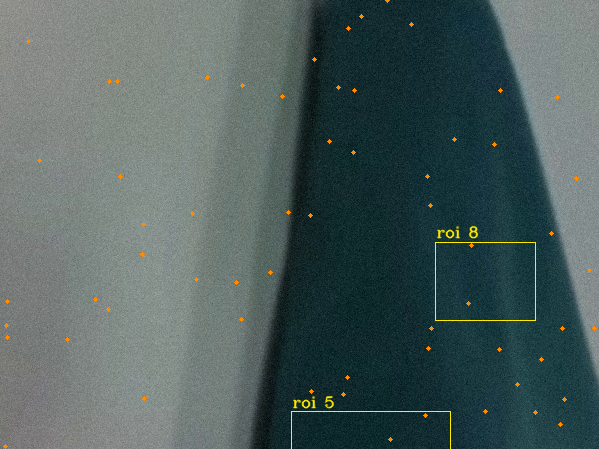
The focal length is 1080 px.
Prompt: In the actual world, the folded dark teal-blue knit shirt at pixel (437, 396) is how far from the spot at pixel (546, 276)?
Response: 67 millimetres

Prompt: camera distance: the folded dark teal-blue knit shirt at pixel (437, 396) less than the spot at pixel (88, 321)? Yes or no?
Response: no

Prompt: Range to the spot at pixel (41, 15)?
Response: 185 millimetres

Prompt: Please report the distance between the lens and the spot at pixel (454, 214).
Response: 249 millimetres

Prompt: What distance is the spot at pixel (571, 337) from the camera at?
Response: 282 millimetres

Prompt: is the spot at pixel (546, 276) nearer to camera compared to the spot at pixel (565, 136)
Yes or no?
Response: yes

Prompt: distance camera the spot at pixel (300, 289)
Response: 245 millimetres

